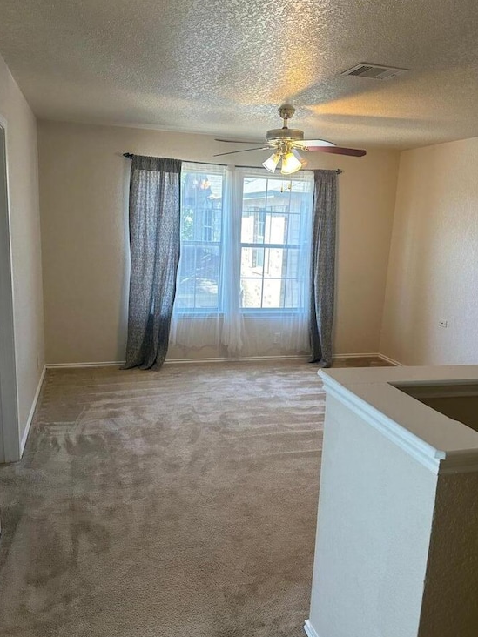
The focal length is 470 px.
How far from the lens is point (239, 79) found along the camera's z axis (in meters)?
3.03

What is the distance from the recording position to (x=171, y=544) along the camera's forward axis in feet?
7.79

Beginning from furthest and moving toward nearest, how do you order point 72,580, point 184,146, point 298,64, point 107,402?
point 184,146 → point 107,402 → point 298,64 → point 72,580

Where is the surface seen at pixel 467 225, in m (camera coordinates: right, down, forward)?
(2.24, -0.91, 4.59)

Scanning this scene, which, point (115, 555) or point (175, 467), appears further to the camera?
point (175, 467)

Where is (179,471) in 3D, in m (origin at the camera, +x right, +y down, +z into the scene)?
(-0.39, 1.00, 3.07)

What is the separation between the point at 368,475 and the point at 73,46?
8.48 ft

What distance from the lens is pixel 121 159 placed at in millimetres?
4966

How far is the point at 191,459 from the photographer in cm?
324

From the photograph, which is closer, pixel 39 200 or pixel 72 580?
pixel 72 580

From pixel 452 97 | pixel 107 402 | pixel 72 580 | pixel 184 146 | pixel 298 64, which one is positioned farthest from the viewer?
pixel 184 146

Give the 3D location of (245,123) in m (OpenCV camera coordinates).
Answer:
(0.07, -1.81, 4.40)

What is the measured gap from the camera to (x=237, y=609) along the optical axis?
1.97 meters

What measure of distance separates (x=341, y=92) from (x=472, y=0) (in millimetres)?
1393

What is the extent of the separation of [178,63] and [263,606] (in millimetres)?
2852

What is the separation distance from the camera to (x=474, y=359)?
4494mm

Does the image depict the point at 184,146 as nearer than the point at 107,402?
No

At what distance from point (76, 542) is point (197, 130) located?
4.00 meters

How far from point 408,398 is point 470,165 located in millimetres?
3918

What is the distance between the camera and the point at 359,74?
9.16ft

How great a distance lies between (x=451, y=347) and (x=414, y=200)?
5.90ft

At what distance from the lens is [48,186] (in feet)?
15.8

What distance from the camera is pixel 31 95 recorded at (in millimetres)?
3661
